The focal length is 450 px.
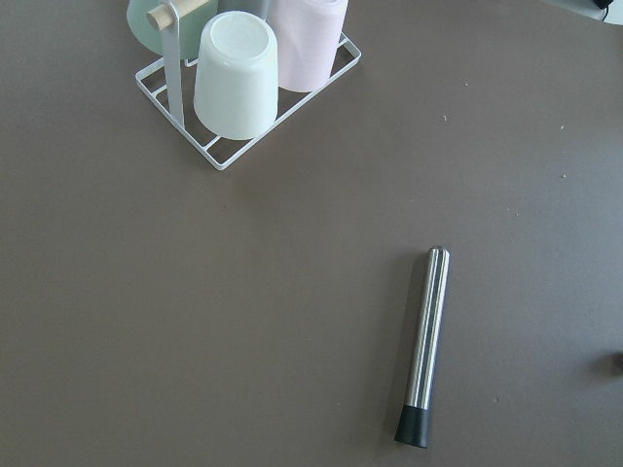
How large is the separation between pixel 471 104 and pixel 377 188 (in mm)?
184

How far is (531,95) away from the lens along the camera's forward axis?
0.611 meters

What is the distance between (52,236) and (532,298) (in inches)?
20.57

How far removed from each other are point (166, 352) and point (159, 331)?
21mm

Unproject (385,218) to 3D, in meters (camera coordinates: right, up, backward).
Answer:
(0.084, 0.020, -0.515)

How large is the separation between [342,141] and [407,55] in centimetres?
15.8

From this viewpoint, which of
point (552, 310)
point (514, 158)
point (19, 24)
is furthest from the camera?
point (514, 158)

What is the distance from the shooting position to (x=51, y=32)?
477 mm

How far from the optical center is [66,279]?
0.422m

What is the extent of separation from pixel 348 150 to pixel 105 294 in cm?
29.9

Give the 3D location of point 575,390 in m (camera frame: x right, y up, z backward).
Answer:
(0.302, -0.177, -0.517)

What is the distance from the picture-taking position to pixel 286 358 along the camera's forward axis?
17.74 inches

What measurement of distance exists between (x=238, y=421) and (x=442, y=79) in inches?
18.58

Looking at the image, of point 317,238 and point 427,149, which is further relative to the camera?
point 427,149

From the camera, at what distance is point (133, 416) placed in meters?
0.407

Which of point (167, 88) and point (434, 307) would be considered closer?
point (167, 88)

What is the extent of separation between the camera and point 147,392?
414mm

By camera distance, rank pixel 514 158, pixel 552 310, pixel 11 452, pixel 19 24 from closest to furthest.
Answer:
pixel 11 452, pixel 19 24, pixel 552 310, pixel 514 158

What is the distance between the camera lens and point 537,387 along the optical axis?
1.662 ft

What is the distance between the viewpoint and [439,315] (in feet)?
1.589

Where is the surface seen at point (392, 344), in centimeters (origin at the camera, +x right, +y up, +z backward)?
(8.6, -11.5, -48.0)

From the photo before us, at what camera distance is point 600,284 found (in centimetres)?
56.1

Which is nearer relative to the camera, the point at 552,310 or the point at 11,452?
the point at 11,452
